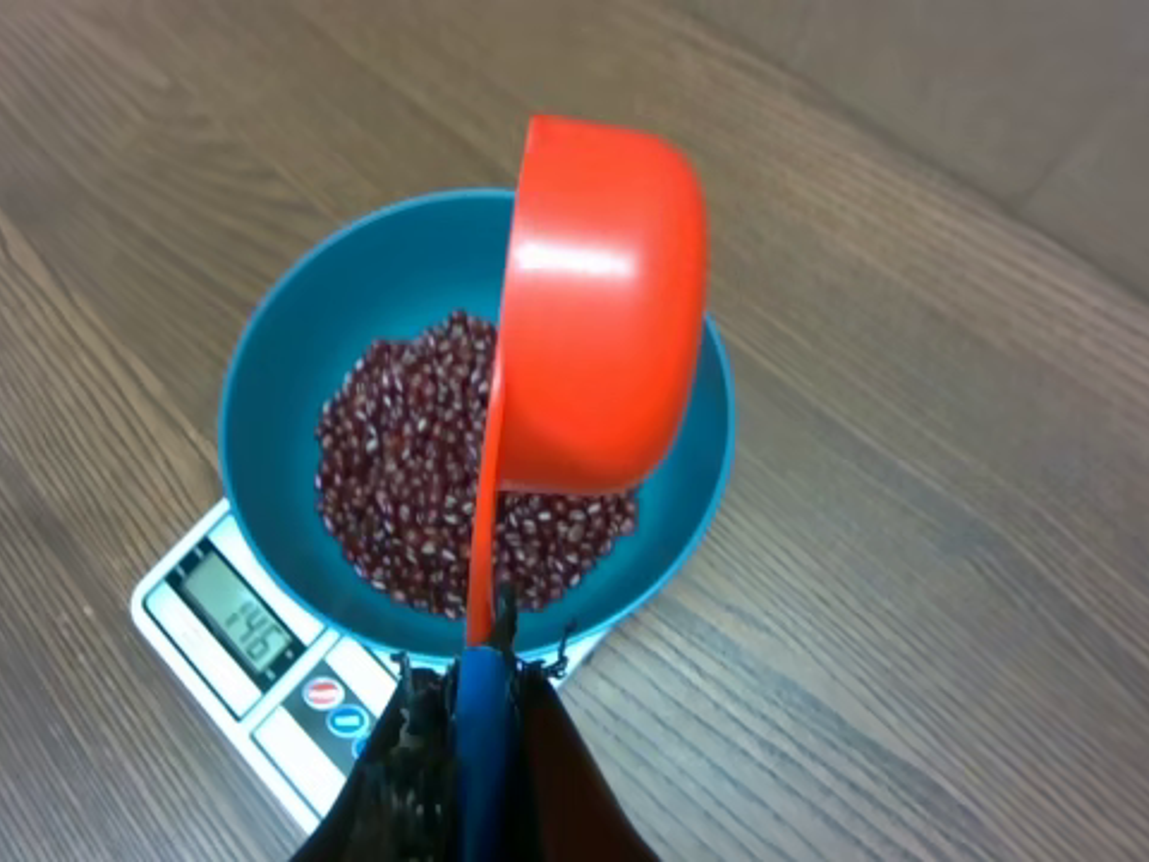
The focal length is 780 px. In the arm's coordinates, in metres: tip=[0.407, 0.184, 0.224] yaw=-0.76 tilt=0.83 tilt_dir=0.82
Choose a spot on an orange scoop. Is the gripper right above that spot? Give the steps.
Orange scoop: pixel (590, 298)
Where the gripper would land: (508, 746)
Error right in the image ≈ 0.013 m
Error up in the image ≈ 0.056 m
Image right, in the arm's axes = (cos(yaw), sin(yaw)) = (cos(-0.76), sin(-0.76)) = (0.725, -0.689)
Image up, in the arm's axes = (-sin(yaw), cos(yaw)) = (0.689, 0.725)
Move = error right * image right + error up * image up = 0.013 * (0.725, -0.689) + 0.056 * (0.689, 0.725) = (0.048, 0.032) m
New position = tip + move = (0.407, 0.184) + (0.048, 0.032) = (0.455, 0.216) m
Length of the move = sqrt(0.048^2 + 0.032^2) = 0.058 m
Lined up (within 0.02 m)? 0.058 >= 0.02, so no
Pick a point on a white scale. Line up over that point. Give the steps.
White scale: pixel (238, 633)
Where the gripper would land: (508, 746)
Error right in the image ≈ -0.109 m
Error up in the image ≈ 0.041 m
Image right, in the arm's axes = (cos(yaw), sin(yaw)) = (cos(-0.76), sin(-0.76)) = (0.725, -0.689)
Image up, in the arm's axes = (-sin(yaw), cos(yaw)) = (0.689, 0.725)
Move = error right * image right + error up * image up = -0.109 * (0.725, -0.689) + 0.041 * (0.689, 0.725) = (-0.051, 0.105) m
New position = tip + move = (0.407, 0.184) + (-0.051, 0.105) = (0.356, 0.289) m
Length of the move = sqrt((-0.051)^2 + 0.105^2) = 0.117 m
Lined up to begin with (within 0.02 m)? 0.117 >= 0.02, so no
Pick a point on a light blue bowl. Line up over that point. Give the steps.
Light blue bowl: pixel (278, 408)
Where the gripper would land: (508, 746)
Error right in the image ≈ -0.084 m
Error up in the image ≈ 0.113 m
Image right, in the arm's axes = (cos(yaw), sin(yaw)) = (cos(-0.76), sin(-0.76)) = (0.725, -0.689)
Image up, in the arm's axes = (-sin(yaw), cos(yaw)) = (0.689, 0.725)
Move = error right * image right + error up * image up = -0.084 * (0.725, -0.689) + 0.113 * (0.689, 0.725) = (0.017, 0.140) m
New position = tip + move = (0.407, 0.184) + (0.017, 0.140) = (0.424, 0.324) m
Length of the move = sqrt(0.017^2 + 0.140^2) = 0.141 m
Lined up to begin with (within 0.02 m)? 0.141 >= 0.02, so no
